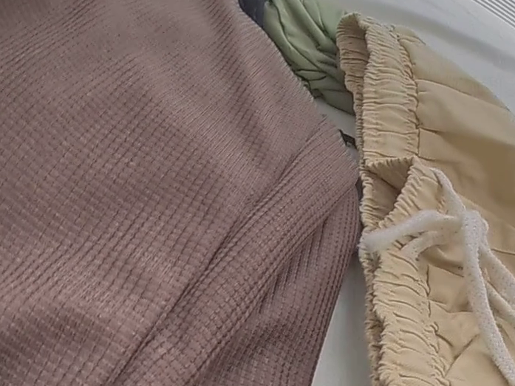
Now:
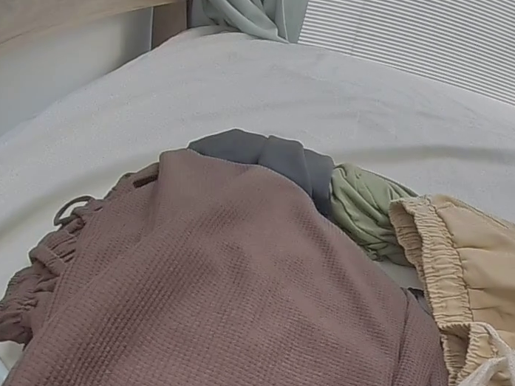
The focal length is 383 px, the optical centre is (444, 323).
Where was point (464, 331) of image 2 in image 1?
[401, 171]
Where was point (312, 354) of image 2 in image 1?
[132, 133]
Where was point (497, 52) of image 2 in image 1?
out of view
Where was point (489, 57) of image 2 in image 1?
out of view
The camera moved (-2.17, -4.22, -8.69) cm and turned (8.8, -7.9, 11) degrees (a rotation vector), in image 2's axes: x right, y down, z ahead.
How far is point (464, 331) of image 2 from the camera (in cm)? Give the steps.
In image 1: (401, 171)
Lens distortion: too large to triangulate
Depth: about 26.6 cm
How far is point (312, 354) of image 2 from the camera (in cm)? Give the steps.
In image 1: (132, 133)
Lens distortion: too large to triangulate
Depth: about 19.8 cm
